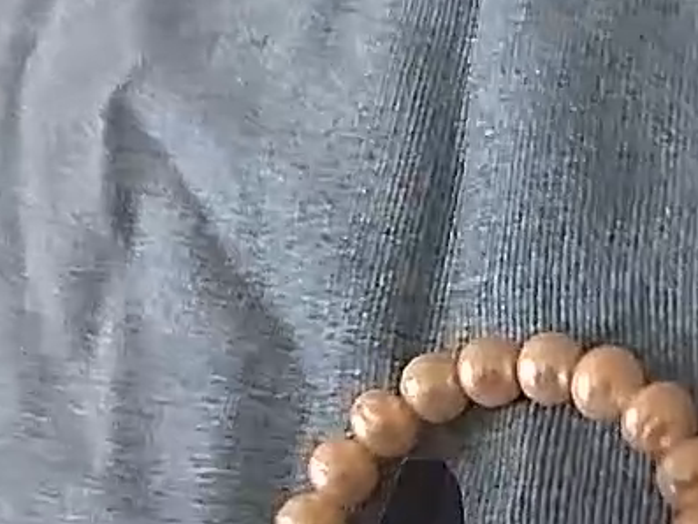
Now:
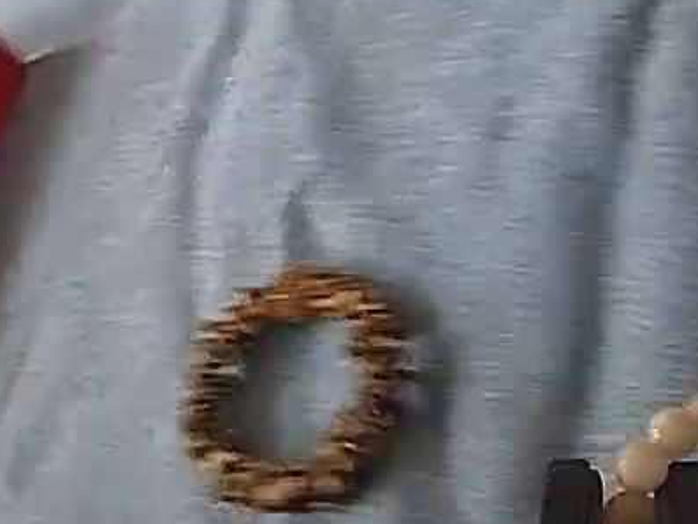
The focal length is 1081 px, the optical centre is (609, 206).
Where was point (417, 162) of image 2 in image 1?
[252, 44]
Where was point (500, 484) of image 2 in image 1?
[346, 344]
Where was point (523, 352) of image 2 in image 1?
[370, 203]
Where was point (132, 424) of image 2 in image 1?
out of view
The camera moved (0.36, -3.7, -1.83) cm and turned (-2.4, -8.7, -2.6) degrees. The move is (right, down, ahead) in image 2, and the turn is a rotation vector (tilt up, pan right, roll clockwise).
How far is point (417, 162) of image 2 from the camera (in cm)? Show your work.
Match in image 1: (252, 44)
Lens distortion: too large to triangulate
Estimated depth ~ 24.5 cm
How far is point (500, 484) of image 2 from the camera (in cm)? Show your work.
Match in image 1: (346, 344)
Lens distortion: too large to triangulate
Estimated depth ~ 18.9 cm
